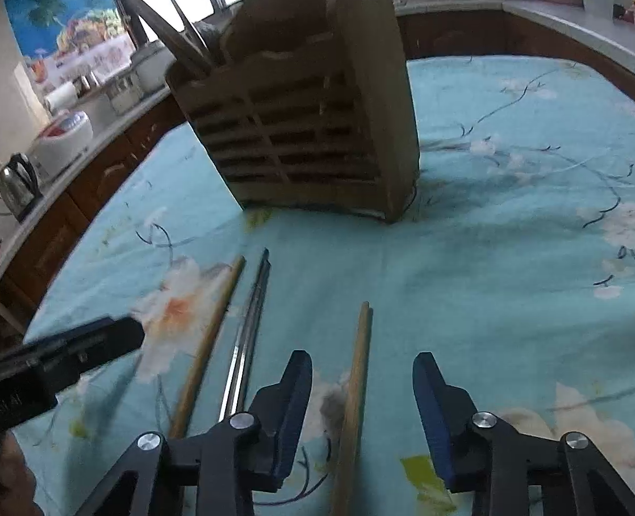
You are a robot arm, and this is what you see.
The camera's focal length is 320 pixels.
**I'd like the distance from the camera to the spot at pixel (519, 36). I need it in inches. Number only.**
25.8

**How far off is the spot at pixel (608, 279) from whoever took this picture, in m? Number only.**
0.112

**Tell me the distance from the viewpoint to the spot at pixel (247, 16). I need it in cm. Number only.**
18.6

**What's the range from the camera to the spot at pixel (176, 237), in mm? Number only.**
279

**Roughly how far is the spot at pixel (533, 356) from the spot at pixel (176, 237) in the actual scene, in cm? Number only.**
28.5

